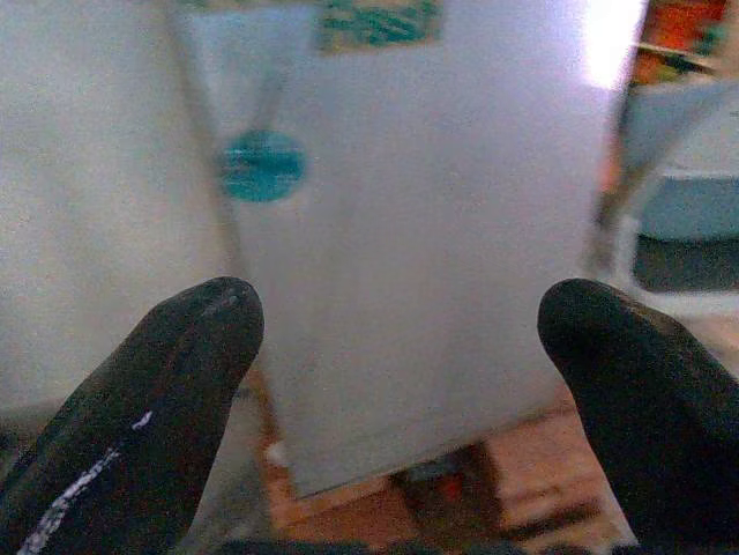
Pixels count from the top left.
Of the spot at pixel [450, 148] and the spot at pixel [624, 245], which is a longer way from the camera? Answer: The spot at pixel [624, 245]
In this photo, does the spot at pixel [437, 227] lie less than 100 cm from the point the shot was taken from? Return a boolean. Answer: True
Would you say the spot at pixel [456, 66] or the spot at pixel [358, 333] is farther from the camera? Answer: The spot at pixel [358, 333]
Find the depth of the spot at pixel [166, 530]. (in centimeters) Answer: 6.7 cm
